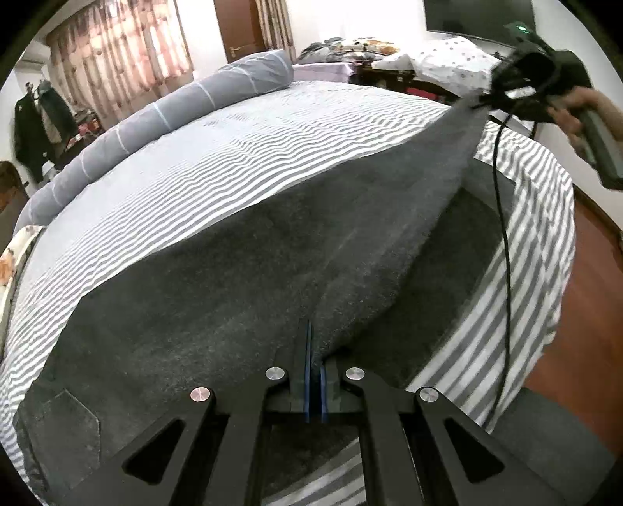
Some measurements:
the grey-and-white striped sheet located at (218, 164) depth value = 37.0 cm
depth of the long grey bolster located at (155, 116) = 65.7 cm
Distance (the grey-and-white striped sheet located at (218, 164), the long grey bolster located at (155, 116)) = 66.9 cm
